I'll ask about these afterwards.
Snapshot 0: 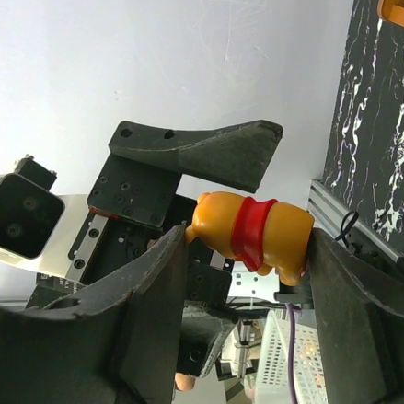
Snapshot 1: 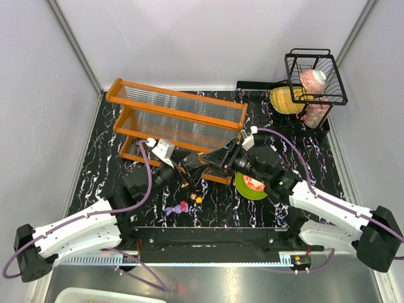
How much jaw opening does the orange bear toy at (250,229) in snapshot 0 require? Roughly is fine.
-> 0.02 m
